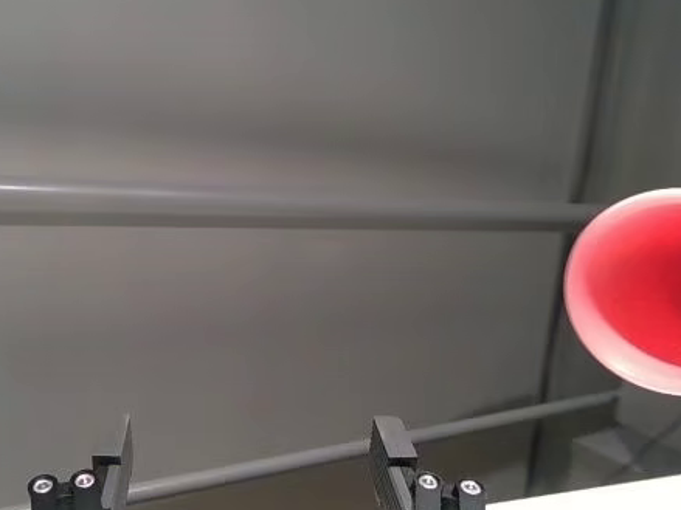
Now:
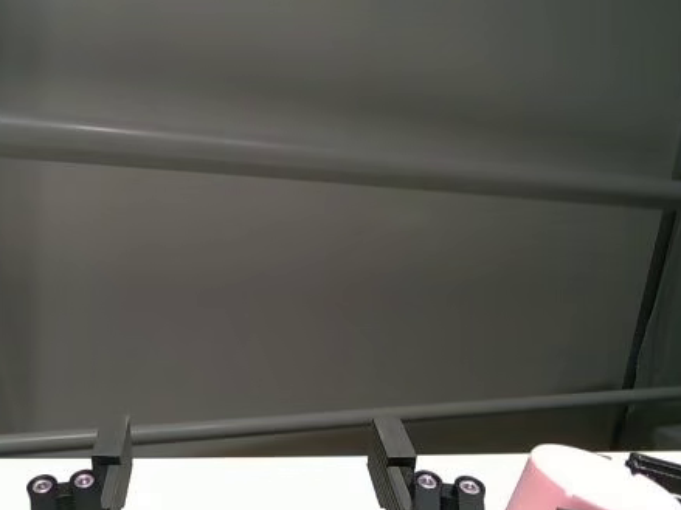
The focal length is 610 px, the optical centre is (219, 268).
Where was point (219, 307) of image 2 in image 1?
[144, 357]
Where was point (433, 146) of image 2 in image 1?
[350, 180]
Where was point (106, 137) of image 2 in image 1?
[12, 195]
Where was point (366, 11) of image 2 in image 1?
[279, 49]
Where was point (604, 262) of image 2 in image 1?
[514, 283]
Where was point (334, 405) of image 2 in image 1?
[267, 445]
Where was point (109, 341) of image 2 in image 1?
[27, 403]
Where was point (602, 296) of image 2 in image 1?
[514, 315]
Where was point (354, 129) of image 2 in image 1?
[273, 166]
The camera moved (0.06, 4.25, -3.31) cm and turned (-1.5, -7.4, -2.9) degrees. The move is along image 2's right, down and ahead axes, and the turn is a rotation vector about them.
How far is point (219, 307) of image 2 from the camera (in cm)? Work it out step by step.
Match in image 1: (144, 357)
Lens distortion: small
Corrected for the turn = (144, 357) rotated by (1.5, 7.4, 2.9) degrees = (219, 338)
Shift in y = 338 - 307 = 31 px
Pixels from centre = 338 - 268 = 70 px
Depth = (focal length * move down - pixels from centre * move ahead) / shift = (610 * 4.25 - 70 * (-3.31)) / 31 = (2592.5 - (-231.7)) / 31 = 2824.2 / 31 = 91.1 cm
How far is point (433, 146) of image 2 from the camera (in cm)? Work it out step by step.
Match in image 1: (350, 180)
Lens distortion: small
Corrected for the turn = (350, 180) rotated by (1.5, 7.4, 2.9) degrees = (441, 169)
Shift in y = 169 - 146 = 23 px
Pixels from centre = 169 - 268 = -99 px
Depth = (focal length * move down - pixels from centre * move ahead) / shift = (610 * 4.25 - (-99) * (-3.31)) / 23 = (2592.5 - 327.69) / 23 = 2264.81 / 23 = 98.5 cm
